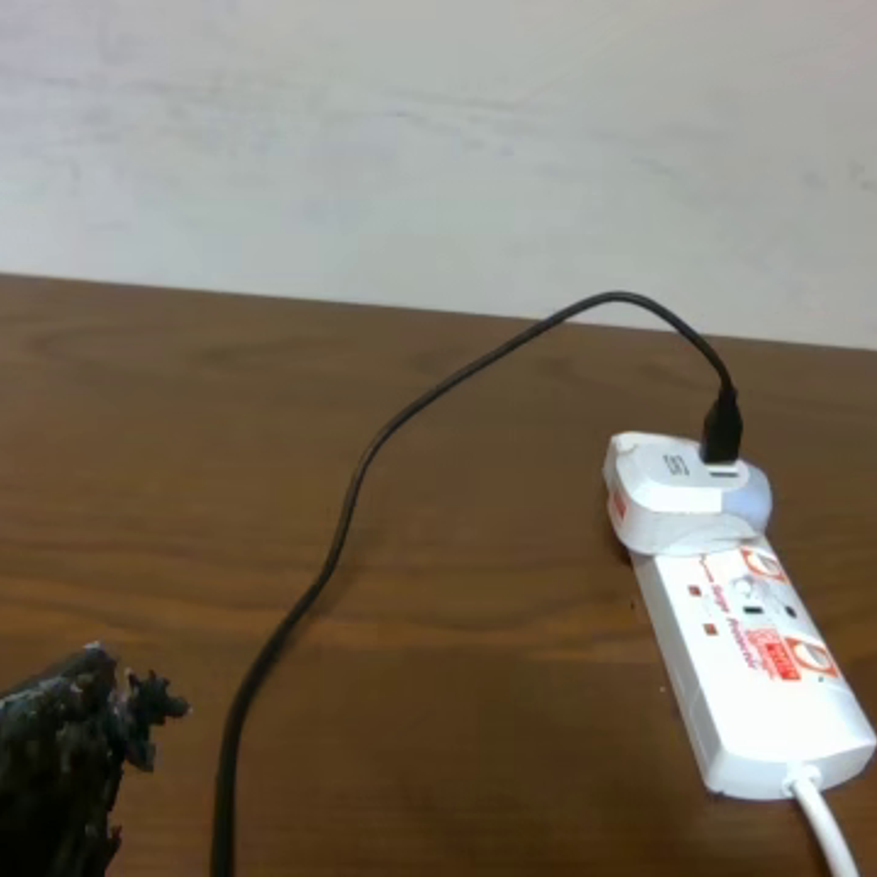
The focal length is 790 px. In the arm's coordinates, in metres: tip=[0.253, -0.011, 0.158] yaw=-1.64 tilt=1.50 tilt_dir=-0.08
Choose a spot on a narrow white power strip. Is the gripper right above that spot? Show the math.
Narrow white power strip: at (783, 734)
Going straight down, the gripper lands: below the picture
Gap right in the picture ≈ 0.110 m
Gap up in the picture ≈ 0.124 m
Picture right, in the arm's axes = (cos(yaw), sin(yaw)) = (cos(-1.64), sin(-1.64)) = (-0.069, -0.998)
Picture up, in the arm's axes = (-sin(yaw), cos(yaw)) = (0.998, -0.069)
Move = gap right × picture right + gap up × picture up = 0.110 × (-0.069, -0.998) + 0.124 × (0.998, -0.069) = (0.116, -0.118) m
New position = tip + move = (0.253, -0.011) + (0.116, -0.118) = (0.369, -0.129) m
Length of the move = √(0.116² + (-0.118)²) = 0.165 m
Lined up (within 0.02 m)? 0.165 ≥ 0.02, so no
